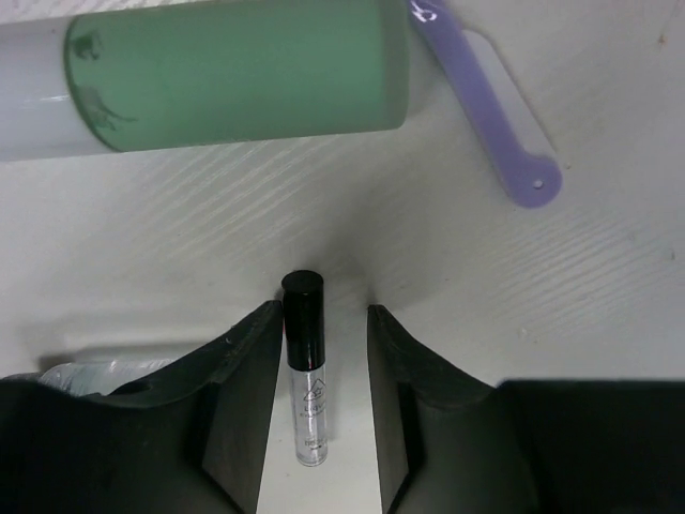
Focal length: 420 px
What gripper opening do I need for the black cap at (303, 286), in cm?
Roughly 1.3 cm.

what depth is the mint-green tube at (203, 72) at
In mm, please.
Roughly 84 mm.

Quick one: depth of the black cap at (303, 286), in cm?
Roughly 13.5 cm.

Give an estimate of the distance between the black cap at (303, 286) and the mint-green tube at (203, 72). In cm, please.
Roughly 7.1 cm.

